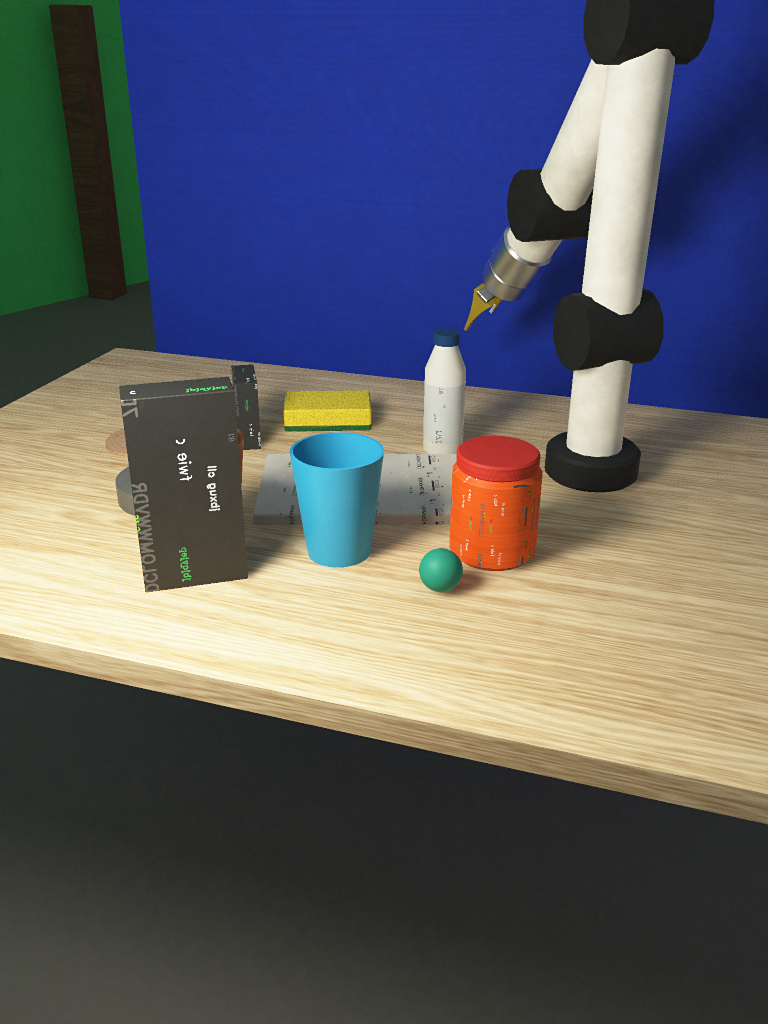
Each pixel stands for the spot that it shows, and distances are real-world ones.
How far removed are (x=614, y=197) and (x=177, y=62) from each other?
820mm

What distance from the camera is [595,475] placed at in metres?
1.034

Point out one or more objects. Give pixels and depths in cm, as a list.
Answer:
- box (185,481): 81.9 cm

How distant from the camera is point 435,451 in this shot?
3.726ft

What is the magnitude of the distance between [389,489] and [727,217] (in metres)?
0.648

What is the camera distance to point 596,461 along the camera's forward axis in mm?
1036

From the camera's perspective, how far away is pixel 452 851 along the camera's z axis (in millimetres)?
1370

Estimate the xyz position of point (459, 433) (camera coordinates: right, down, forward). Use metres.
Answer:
(0.090, -0.094, 1.131)

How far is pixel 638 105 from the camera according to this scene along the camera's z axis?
88.0cm

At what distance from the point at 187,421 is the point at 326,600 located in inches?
7.85

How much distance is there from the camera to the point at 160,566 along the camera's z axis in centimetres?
84.9

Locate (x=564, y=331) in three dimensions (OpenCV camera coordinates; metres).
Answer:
(0.193, -0.193, 1.013)

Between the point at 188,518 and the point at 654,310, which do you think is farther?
the point at 654,310

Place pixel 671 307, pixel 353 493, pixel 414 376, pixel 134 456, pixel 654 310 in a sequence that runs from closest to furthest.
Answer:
pixel 134 456 → pixel 353 493 → pixel 654 310 → pixel 671 307 → pixel 414 376

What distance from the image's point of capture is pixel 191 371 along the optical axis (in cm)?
140.9

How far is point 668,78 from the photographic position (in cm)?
87.7

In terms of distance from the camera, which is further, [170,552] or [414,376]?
[414,376]

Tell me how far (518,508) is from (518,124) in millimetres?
704
